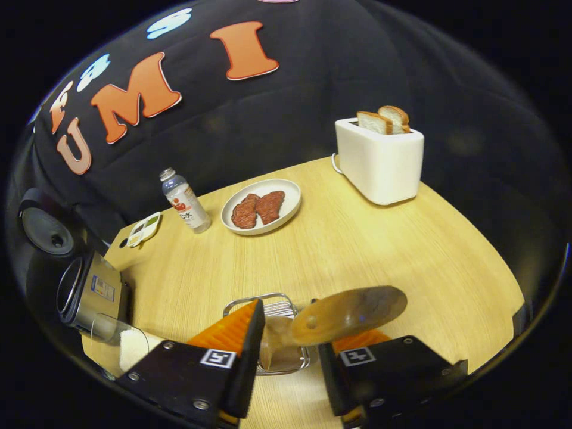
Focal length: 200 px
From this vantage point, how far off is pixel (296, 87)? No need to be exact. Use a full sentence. From the lens, pixel (296, 87) is about 0.44 m away.
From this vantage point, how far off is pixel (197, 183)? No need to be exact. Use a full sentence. From the lens, pixel (197, 183) is about 0.61 m away.
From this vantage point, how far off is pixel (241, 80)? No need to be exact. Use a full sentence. From the lens, pixel (241, 80) is about 0.41 m away.
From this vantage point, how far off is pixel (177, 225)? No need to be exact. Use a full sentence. From the lens, pixel (177, 225) is about 0.50 m away.
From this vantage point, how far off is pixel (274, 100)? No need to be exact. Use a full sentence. From the lens, pixel (274, 100) is about 0.47 m away.
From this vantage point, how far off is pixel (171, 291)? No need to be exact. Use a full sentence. From the lens, pixel (171, 291) is about 0.30 m away.
